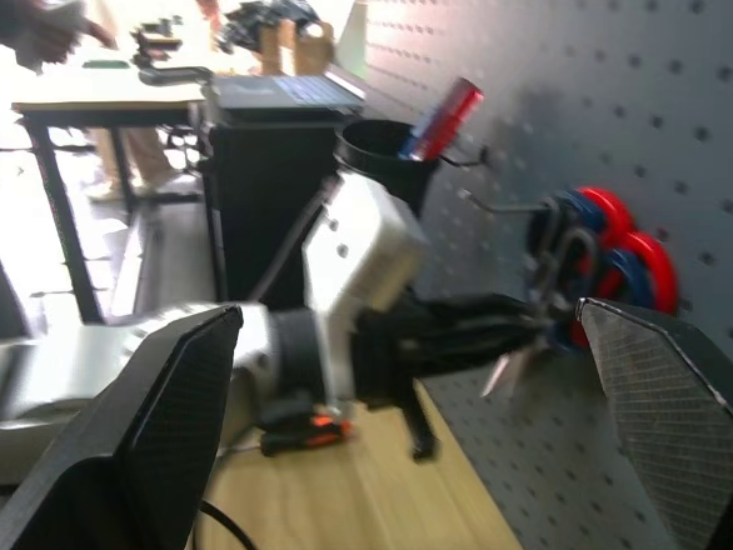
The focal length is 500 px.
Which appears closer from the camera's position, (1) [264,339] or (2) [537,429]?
(1) [264,339]

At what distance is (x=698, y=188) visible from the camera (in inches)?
8.34

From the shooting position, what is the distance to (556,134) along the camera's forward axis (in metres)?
0.298

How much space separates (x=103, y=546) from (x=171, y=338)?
0.031 m

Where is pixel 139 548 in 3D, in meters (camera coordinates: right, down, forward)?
(-0.031, 0.037, 0.066)

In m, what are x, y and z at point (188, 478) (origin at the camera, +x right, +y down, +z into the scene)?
(-0.028, 0.032, 0.076)

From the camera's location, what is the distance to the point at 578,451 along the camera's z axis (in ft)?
1.005

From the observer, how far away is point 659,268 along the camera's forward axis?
0.230m

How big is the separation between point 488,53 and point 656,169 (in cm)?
17.8

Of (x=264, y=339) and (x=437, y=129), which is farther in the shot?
(x=437, y=129)

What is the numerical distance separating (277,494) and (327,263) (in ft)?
0.902

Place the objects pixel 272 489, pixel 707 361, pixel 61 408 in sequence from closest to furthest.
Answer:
pixel 707 361, pixel 61 408, pixel 272 489

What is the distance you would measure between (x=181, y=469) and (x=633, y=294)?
0.224m

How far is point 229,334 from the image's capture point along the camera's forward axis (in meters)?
0.100

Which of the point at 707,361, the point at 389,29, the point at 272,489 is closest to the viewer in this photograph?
the point at 707,361

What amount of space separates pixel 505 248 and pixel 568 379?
0.336ft

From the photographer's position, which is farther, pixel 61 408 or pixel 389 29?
pixel 389 29

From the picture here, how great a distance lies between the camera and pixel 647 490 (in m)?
0.082

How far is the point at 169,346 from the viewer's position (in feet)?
0.261

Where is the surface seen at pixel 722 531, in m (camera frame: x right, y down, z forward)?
(0.048, 0.035, 0.066)

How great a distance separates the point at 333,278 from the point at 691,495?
0.558 feet

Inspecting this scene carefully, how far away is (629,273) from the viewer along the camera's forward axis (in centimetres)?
23.6

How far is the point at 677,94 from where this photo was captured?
0.217 meters
